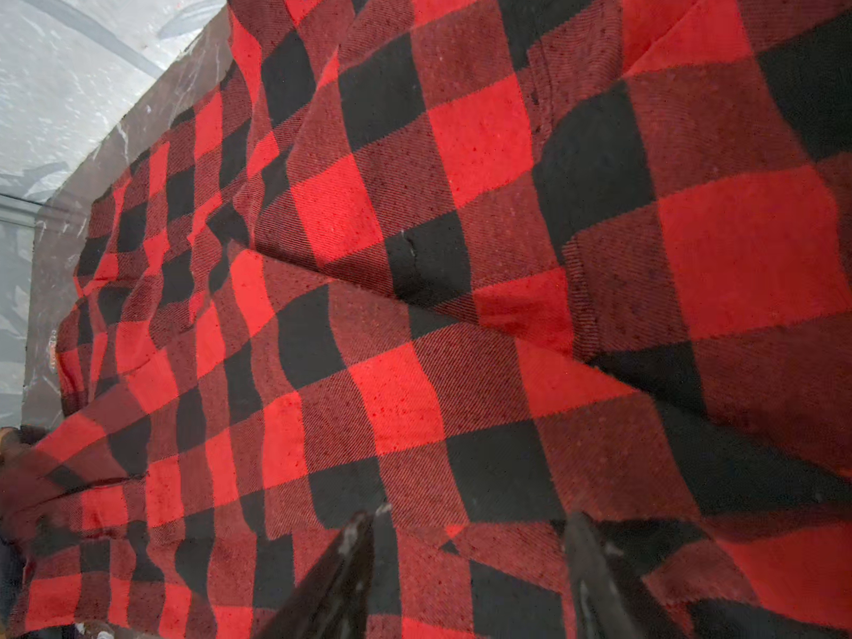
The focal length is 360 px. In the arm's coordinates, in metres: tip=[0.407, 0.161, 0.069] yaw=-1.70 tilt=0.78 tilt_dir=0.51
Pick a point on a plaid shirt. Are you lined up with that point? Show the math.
Plaid shirt: at (518, 262)
Where the gripper would land if lowered vertically: (508, 493)
Error right in the picture ≈ 0.003 m
Error up in the picture ≈ 0.077 m
Picture right, in the arm's axes = (cos(yaw), sin(yaw)) = (cos(-1.70), sin(-1.70)) = (-0.129, -0.992)
Picture up, in the arm's axes = (-sin(yaw), cos(yaw)) = (0.992, -0.129)
Move = error right × picture right + error up × picture up = 0.003 × (-0.129, -0.992) + 0.077 × (0.992, -0.129) = (0.076, -0.013) m
Target = tip + move = (0.407, 0.161) + (0.076, -0.013) = (0.483, 0.148) m
Length of the move = √(0.076² + (-0.013)²) = 0.077 m
Lined up (within 0.02 m)? 0.077 ≥ 0.02, so no
